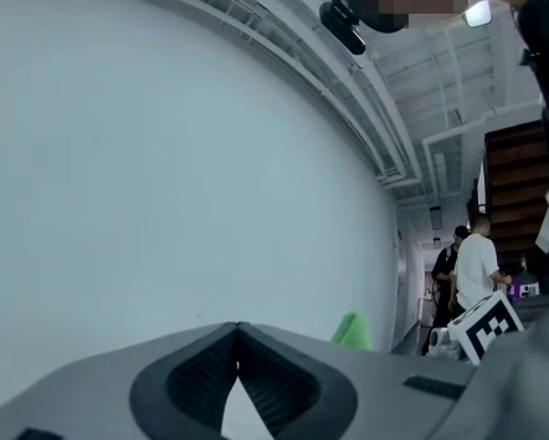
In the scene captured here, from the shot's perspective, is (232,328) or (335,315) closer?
(232,328)

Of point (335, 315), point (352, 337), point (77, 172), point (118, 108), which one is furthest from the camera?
point (335, 315)

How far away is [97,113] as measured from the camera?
405mm

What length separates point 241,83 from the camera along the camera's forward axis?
3.085 feet

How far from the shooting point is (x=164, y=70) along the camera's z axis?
2.013 ft

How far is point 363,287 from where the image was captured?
152.3 cm

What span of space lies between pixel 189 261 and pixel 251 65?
50.54 inches

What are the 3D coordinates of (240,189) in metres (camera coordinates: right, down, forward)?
(-0.140, -0.129, 0.770)

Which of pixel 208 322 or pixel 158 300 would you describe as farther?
pixel 208 322

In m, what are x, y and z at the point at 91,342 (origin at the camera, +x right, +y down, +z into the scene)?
(-0.476, 0.334, 0.290)

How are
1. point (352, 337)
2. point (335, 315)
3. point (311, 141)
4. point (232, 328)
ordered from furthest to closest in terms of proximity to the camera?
point (311, 141), point (335, 315), point (352, 337), point (232, 328)

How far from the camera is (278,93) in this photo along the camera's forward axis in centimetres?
118.3

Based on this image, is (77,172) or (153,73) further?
(153,73)

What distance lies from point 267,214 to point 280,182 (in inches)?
8.29

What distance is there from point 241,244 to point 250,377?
64.5cm

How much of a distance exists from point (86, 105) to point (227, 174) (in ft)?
1.940

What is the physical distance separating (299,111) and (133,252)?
1403 millimetres

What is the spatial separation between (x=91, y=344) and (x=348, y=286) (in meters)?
1.456

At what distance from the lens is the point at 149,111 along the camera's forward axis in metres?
0.543

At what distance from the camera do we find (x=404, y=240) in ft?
10.443

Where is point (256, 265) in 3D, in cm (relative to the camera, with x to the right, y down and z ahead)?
(-7.1, 18.6, 75.4)

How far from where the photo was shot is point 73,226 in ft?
1.068

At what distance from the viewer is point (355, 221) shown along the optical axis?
1593 mm
